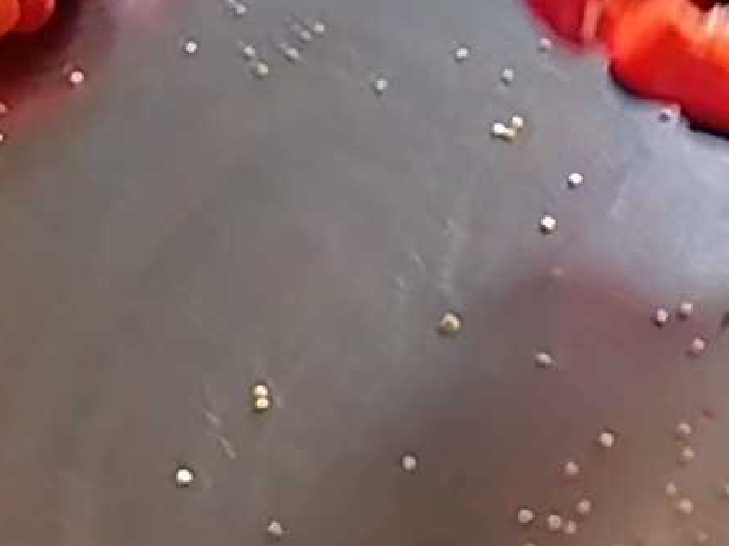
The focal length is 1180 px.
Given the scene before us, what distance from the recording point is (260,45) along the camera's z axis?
19.10 inches

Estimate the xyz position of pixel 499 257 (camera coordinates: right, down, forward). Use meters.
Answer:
(0.052, -0.006, 0.442)

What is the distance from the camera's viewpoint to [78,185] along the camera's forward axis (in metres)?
0.477

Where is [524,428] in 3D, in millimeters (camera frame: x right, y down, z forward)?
(58, 55, 421)

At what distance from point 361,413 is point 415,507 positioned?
39 millimetres

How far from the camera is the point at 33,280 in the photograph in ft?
1.537

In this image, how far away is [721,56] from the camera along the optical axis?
0.314 m

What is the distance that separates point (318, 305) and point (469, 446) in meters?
0.078

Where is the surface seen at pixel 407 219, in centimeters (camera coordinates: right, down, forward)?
(1.8, -2.1, 45.3)

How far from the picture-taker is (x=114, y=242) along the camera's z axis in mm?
467

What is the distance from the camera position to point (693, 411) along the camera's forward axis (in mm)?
412

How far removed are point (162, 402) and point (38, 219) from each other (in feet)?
0.292

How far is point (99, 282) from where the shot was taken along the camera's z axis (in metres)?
0.464

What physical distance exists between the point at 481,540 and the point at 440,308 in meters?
0.085

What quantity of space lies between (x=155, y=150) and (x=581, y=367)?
186 mm

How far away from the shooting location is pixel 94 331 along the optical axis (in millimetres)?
458

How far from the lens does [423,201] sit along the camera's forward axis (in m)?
0.454
